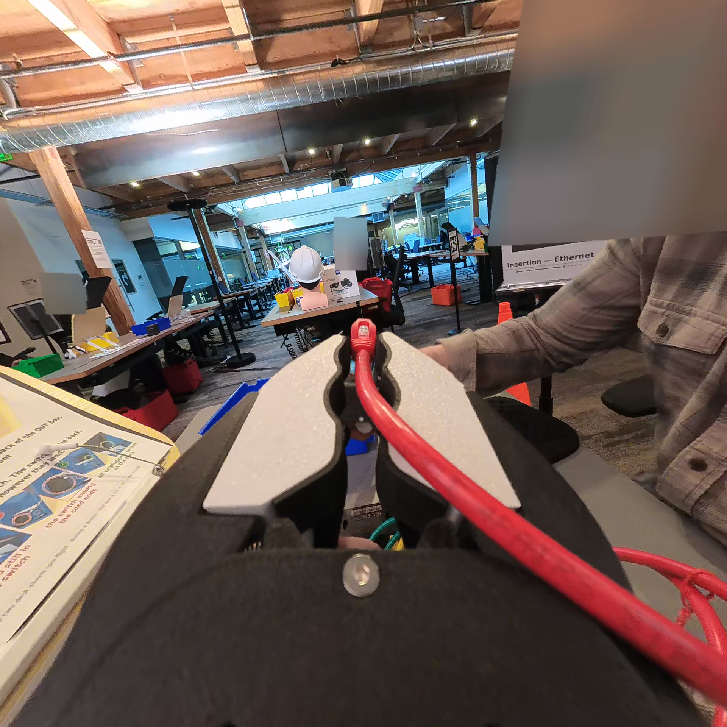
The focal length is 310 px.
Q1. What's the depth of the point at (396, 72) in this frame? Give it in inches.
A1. Its depth is about 126.7 in.

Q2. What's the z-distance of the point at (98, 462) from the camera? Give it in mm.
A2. That's 283 mm.

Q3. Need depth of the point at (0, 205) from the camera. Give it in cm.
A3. It's 478.0 cm away.

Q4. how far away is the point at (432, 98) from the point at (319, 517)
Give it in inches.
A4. The distance is about 202.8 in.

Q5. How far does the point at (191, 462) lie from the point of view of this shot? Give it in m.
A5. The camera is 0.072 m from the point at (191, 462).

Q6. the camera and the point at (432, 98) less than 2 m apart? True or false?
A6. false

